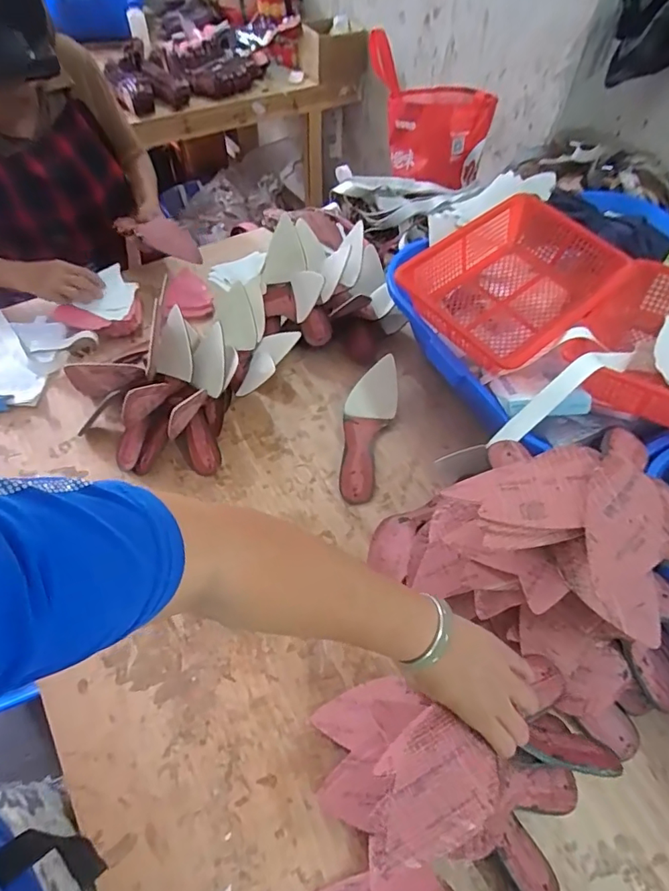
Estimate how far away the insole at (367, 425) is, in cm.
81.0
